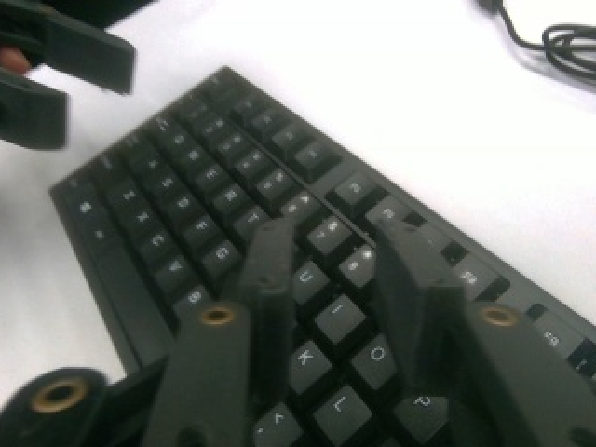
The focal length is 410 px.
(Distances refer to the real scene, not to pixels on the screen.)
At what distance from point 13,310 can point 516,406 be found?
0.750 feet

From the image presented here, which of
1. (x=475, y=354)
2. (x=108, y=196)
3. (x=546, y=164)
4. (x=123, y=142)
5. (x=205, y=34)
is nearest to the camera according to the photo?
(x=475, y=354)

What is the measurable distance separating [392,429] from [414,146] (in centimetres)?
13.3

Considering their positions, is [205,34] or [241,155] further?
[205,34]

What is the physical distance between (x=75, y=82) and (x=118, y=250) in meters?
0.21

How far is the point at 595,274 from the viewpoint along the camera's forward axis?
0.15 metres

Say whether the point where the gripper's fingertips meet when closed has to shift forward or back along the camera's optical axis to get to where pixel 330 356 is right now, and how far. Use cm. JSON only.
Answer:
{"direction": "forward", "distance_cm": 2.4}

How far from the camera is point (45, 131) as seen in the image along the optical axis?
14.4 centimetres

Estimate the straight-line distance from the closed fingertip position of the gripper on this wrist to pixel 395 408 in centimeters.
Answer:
5.1

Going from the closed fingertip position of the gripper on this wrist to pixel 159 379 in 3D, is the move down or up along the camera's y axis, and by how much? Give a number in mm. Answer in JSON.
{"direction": "down", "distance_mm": 18}

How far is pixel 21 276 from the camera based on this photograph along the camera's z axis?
214mm

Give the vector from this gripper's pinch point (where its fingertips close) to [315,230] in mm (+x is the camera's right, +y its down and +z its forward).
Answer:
(-2, -4, 46)

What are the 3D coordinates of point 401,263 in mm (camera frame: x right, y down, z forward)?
(21, 8, 83)

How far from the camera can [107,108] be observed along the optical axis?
288 mm

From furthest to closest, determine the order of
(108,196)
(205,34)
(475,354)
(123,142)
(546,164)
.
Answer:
(205,34)
(123,142)
(108,196)
(546,164)
(475,354)

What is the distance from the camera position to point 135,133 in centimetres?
23.0

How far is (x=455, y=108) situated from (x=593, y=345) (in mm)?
135

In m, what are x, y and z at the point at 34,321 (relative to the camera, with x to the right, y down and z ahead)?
(-0.127, 0.047, 0.195)

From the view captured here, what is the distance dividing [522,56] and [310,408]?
0.700 feet

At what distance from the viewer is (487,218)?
0.17m

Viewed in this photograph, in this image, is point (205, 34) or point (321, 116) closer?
point (321, 116)

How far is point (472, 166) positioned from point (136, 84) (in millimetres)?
240

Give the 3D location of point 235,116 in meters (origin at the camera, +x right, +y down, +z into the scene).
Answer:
(-0.033, -0.057, 0.217)

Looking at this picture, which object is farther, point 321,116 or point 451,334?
point 321,116

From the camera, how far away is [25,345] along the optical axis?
0.19 meters

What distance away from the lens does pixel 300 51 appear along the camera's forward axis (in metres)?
0.27

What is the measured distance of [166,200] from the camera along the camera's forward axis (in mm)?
192
